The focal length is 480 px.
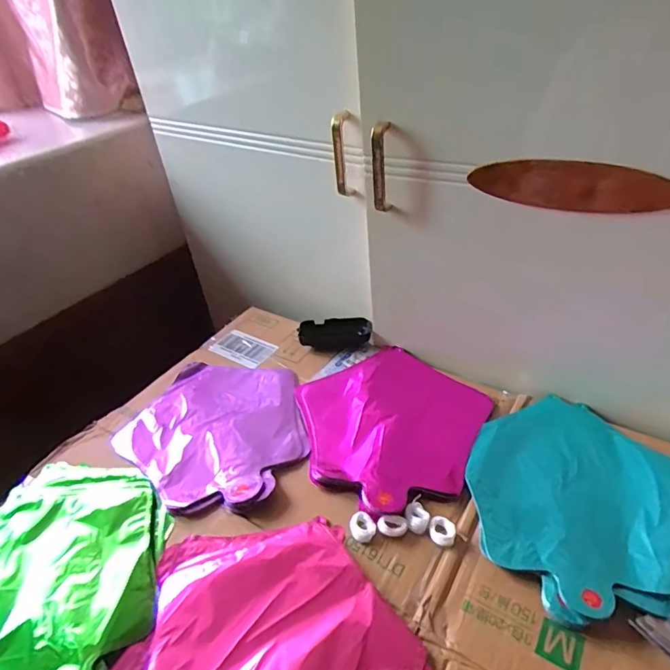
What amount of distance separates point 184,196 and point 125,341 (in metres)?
0.360

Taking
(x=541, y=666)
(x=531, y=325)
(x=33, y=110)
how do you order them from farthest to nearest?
(x=33, y=110) → (x=531, y=325) → (x=541, y=666)

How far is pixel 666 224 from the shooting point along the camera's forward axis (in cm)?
62.0

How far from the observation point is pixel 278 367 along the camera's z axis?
727mm

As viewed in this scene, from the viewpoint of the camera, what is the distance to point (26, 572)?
49.4cm

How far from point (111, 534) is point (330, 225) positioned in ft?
3.992

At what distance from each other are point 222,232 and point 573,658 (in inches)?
45.94

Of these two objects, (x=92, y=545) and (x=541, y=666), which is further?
(x=92, y=545)

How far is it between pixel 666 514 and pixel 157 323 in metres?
1.017

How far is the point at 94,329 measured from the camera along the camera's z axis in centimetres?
102.5

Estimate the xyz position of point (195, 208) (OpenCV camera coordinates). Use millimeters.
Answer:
(-339, -306, 1161)

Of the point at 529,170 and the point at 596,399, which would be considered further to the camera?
the point at 596,399

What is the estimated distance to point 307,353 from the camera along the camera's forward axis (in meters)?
0.754

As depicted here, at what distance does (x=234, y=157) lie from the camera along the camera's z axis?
1181 millimetres

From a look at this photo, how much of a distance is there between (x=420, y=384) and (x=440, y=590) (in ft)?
0.907

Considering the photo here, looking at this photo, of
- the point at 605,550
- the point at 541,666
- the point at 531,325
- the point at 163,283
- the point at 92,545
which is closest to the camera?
the point at 541,666

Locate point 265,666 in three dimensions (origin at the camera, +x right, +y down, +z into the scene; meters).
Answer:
(-0.059, 0.281, 0.405)

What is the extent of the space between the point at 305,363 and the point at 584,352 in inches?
15.41

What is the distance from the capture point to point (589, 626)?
1.329 feet

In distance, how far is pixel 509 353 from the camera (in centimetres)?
65.4

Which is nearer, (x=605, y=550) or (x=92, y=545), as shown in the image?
(x=605, y=550)

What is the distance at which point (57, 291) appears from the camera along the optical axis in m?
1.212

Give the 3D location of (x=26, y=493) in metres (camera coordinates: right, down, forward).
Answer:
(-0.380, 0.196, 0.590)
